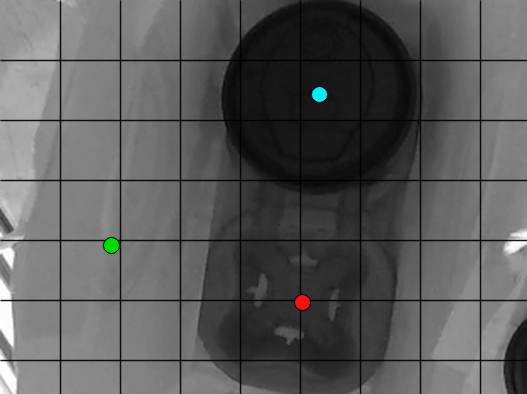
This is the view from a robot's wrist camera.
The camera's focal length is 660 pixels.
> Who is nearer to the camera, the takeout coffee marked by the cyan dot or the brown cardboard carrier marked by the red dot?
The takeout coffee
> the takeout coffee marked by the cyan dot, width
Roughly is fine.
Approx. 9 centimetres
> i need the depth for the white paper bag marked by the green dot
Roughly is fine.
Approx. 24 centimetres
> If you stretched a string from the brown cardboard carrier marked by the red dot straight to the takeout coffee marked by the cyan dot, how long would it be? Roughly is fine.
Approx. 17 centimetres
